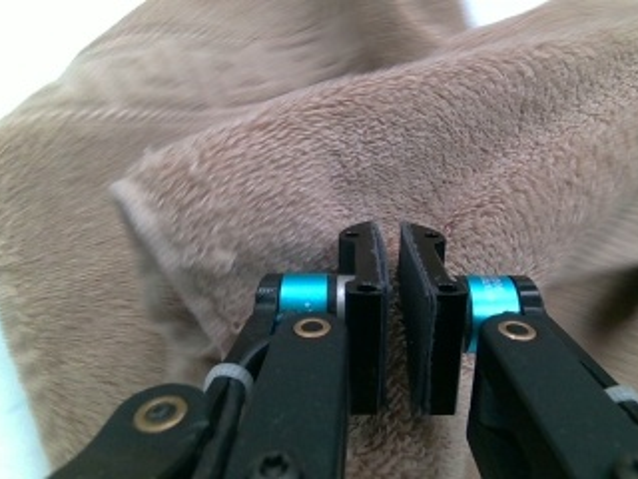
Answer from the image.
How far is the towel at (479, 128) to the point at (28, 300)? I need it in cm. Approximately 13.7 centimetres.
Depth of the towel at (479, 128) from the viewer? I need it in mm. Approximately 132 millimetres.
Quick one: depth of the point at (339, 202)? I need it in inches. Approximately 4.8 inches.
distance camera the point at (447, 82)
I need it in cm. Approximately 12.9 centimetres.
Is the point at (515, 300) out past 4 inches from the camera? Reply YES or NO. NO.
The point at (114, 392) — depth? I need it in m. Approximately 0.114 metres.
